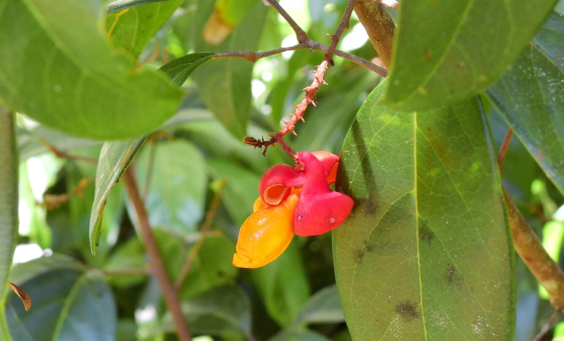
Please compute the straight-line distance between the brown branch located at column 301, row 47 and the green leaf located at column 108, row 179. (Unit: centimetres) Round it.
About 5 cm apart.
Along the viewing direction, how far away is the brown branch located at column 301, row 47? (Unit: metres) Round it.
It's 0.17 m away.
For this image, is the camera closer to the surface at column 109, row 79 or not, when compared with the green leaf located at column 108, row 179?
Yes.
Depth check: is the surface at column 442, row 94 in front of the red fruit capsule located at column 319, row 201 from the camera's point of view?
Yes.
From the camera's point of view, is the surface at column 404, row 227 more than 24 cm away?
No.
